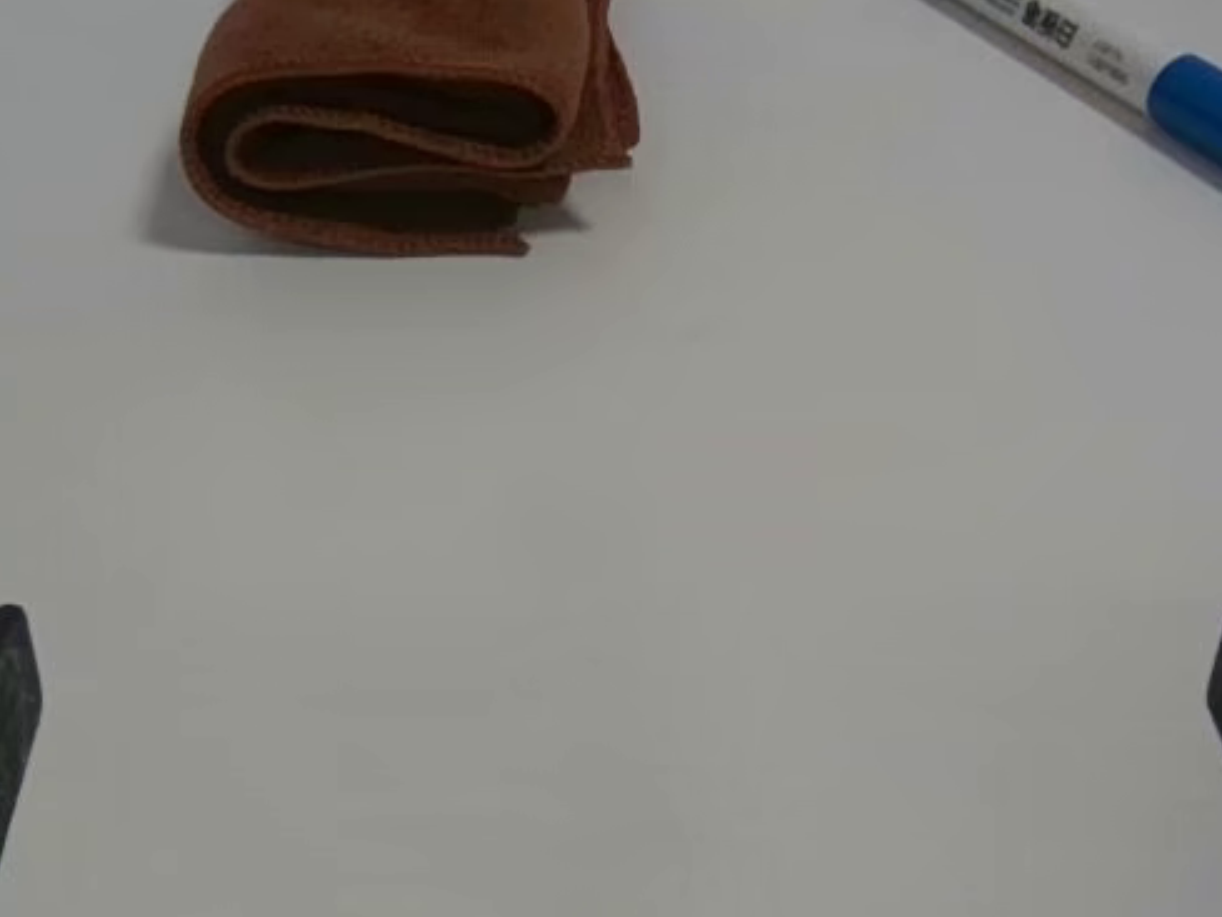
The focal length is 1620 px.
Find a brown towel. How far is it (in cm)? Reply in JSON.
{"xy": [413, 86], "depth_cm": 32.7}
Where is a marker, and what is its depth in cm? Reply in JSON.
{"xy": [1180, 91], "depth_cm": 35.0}
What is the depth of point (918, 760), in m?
0.235
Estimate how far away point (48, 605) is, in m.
0.270
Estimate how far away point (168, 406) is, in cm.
30.8
